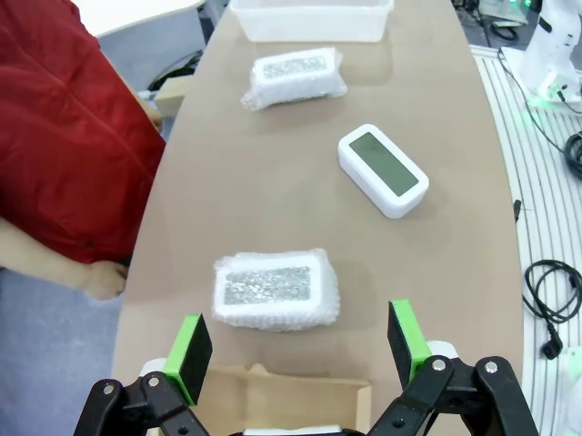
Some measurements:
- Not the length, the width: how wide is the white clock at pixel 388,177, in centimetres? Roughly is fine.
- About 8 centimetres.
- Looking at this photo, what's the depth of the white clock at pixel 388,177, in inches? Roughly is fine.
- About 17 inches.
